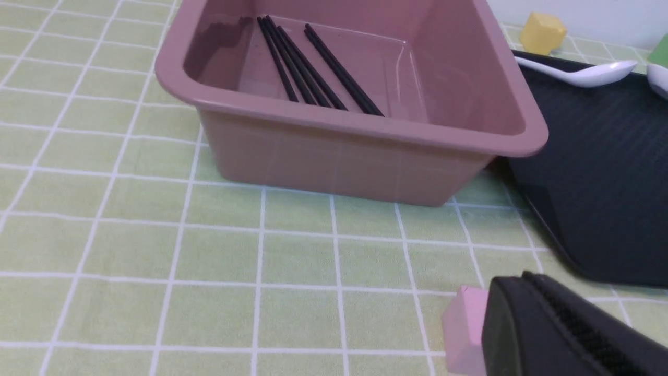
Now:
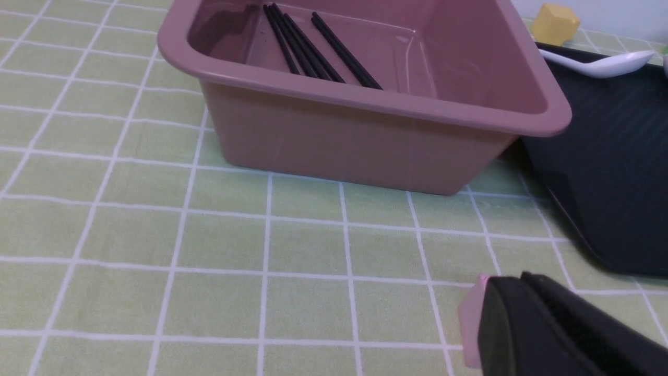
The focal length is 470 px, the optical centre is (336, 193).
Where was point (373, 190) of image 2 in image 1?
[362, 203]
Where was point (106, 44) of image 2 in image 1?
[105, 60]
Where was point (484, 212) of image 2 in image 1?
[468, 223]
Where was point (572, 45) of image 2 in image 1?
[559, 53]
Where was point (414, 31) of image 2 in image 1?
[404, 42]
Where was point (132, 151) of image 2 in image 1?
[131, 167]
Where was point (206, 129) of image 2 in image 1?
[202, 145]
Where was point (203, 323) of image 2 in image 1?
[200, 334]
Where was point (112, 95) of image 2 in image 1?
[111, 112]
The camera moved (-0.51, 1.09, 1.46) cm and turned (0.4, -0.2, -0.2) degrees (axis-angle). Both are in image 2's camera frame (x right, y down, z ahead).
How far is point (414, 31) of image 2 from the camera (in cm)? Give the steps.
Match in image 1: (404, 42)
Lens distortion: small
Corrected for the turn = (404, 42) rotated by (-0.4, 0.2, 0.2) degrees = (406, 46)
Parallax in y = 46 − 31 = 15 px
Pixels from centre = 46 − 193 = -147 px
Depth = (focal length × move down − pixels from centre × move ahead) ÷ parallax = (470 × 1.09 − (-147) × 1.46) ÷ 15 = (512.3 − (-214.62)) ÷ 15 = 726.92 ÷ 15 = 48.5 cm
